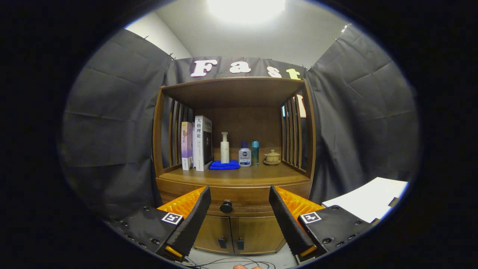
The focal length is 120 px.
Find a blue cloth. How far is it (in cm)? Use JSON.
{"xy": [216, 165], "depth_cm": 52.9}
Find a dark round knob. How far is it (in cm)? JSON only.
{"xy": [226, 206], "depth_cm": 30.9}
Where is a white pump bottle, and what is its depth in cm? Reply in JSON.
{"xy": [224, 144], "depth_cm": 59.9}
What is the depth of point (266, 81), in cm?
39.0
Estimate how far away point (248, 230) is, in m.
0.318
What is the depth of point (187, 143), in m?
0.491
